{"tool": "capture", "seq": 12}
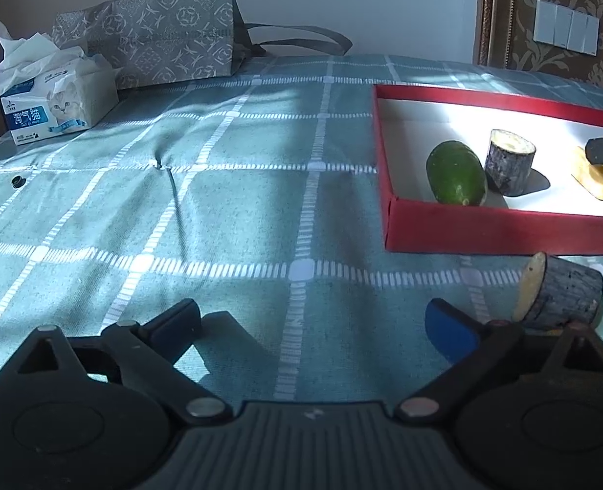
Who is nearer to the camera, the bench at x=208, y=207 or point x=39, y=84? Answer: the bench at x=208, y=207
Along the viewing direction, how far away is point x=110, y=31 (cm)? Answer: around 38.5 centimetres
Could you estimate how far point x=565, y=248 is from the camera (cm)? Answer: around 17.0 centimetres
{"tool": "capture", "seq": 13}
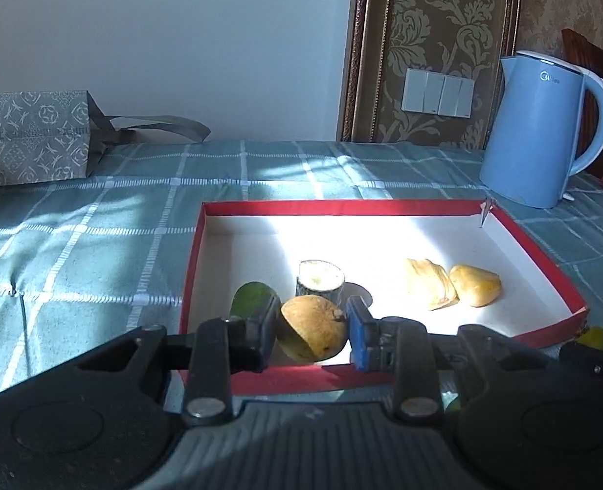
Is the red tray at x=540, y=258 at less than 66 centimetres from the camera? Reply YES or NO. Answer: YES
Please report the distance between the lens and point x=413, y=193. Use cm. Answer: around 46.5 centimetres
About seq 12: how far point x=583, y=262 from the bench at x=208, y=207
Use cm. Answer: around 23.9 centimetres
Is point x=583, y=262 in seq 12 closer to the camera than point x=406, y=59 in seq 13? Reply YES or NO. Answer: YES
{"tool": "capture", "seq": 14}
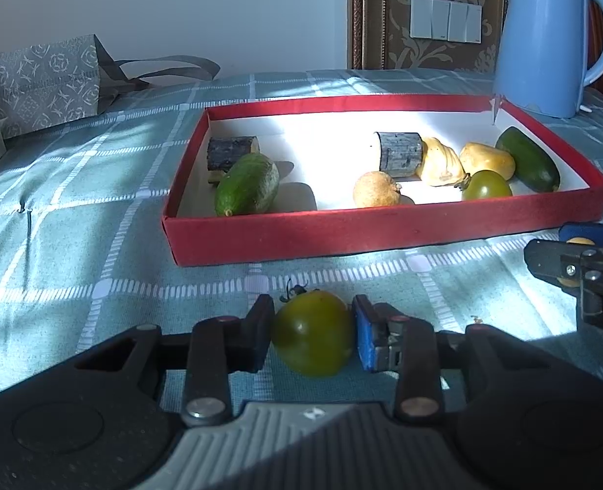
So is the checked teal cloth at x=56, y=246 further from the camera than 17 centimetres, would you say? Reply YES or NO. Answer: YES
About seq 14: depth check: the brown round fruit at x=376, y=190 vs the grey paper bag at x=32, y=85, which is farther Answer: the grey paper bag
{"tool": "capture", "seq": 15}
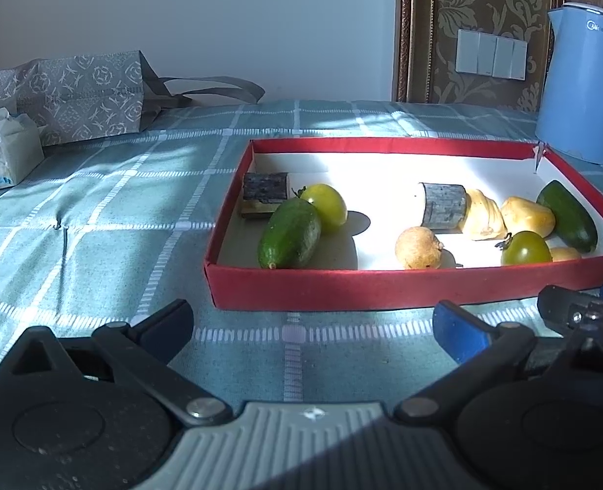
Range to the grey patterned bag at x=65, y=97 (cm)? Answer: around 41.3 centimetres
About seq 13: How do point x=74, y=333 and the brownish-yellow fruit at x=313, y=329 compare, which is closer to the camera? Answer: the brownish-yellow fruit at x=313, y=329
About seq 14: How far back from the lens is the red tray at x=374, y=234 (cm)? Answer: around 19.5 centimetres
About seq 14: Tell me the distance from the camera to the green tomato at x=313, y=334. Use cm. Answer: around 12.7 centimetres
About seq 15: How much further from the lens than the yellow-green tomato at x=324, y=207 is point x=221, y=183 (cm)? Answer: around 9.1 centimetres
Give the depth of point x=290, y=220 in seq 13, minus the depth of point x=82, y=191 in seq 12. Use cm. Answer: 10.2 centimetres
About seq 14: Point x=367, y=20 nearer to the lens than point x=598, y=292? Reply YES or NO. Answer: NO
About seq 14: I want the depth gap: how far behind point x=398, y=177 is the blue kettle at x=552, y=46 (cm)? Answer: around 11.4 centimetres
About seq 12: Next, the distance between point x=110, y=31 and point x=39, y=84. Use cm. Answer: around 13.6 centimetres
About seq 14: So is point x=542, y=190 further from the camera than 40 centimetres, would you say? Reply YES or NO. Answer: NO
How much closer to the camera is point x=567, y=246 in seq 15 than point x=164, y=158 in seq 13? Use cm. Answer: 26.4 centimetres
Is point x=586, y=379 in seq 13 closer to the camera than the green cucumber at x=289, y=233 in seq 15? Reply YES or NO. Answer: YES
